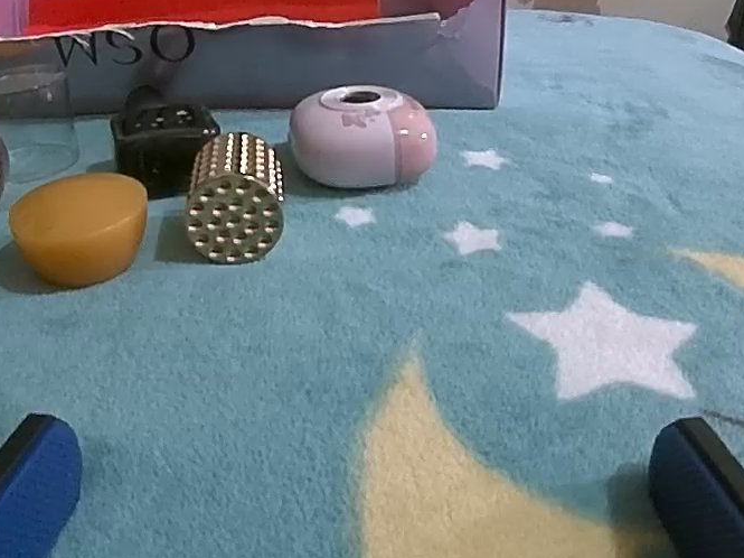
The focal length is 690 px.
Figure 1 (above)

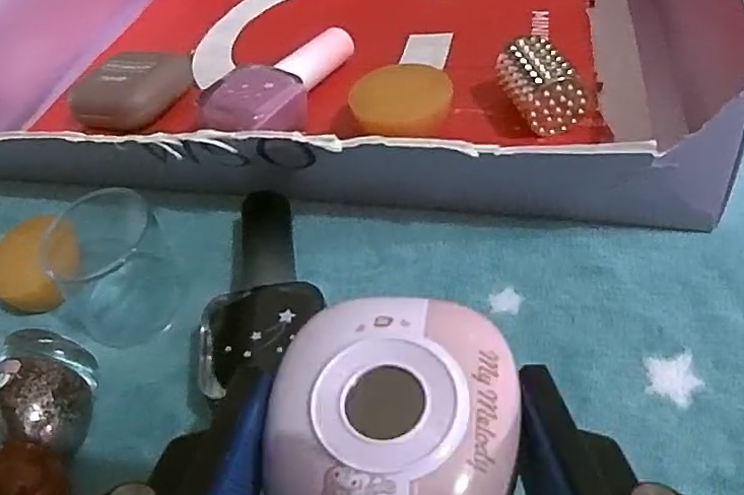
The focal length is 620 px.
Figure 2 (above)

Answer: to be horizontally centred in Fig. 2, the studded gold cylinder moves left.
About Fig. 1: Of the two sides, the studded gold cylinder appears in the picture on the left.
